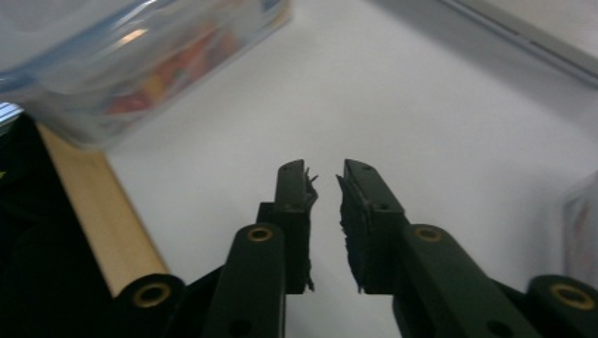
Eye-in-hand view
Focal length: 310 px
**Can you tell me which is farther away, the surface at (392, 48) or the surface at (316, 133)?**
In terms of distance to the camera, between the surface at (392, 48) and the surface at (316, 133) the larger belongs to the surface at (392, 48).

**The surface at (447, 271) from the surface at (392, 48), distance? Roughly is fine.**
Measured point to point, the surface at (447, 271) and the surface at (392, 48) are 20 centimeters apart.

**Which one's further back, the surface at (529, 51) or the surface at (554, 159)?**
Of the surface at (529, 51) and the surface at (554, 159), the more distant from the viewpoint is the surface at (529, 51).

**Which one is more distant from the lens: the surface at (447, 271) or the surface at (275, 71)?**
Of the two, the surface at (447, 271) and the surface at (275, 71), the farther is the surface at (275, 71).

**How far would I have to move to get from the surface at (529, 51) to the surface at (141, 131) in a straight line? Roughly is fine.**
The surface at (529, 51) and the surface at (141, 131) are 27 centimeters apart.

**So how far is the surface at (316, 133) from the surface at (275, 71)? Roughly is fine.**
The distance of the surface at (316, 133) from the surface at (275, 71) is about 6 centimeters.

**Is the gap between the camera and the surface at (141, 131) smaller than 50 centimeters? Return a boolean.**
True

